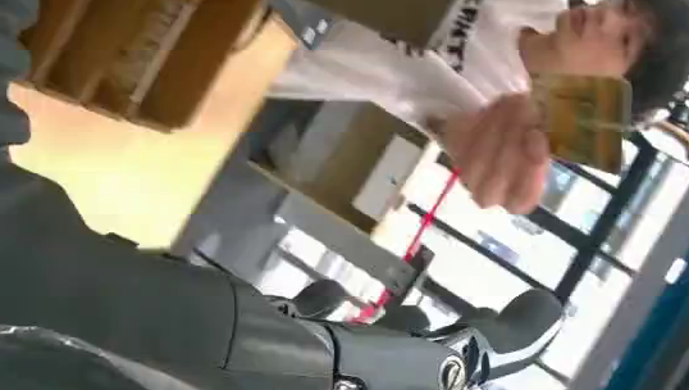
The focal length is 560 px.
[request] Let me know the depth of the point at 149,175. (in mm)
[reply] Roughly 615 millimetres
[request] If I'm looking through this camera, how far away is the point at 162,104? (in mm)
[reply] Roughly 346 millimetres
[request] Along the viewing direction, how far away is the point at 493,222? (in mm)
[reply] Roughly 4820 millimetres
[request] Distance from the point at 436,290 to the point at 493,222? (in mm)
[reply] Roughly 809 millimetres
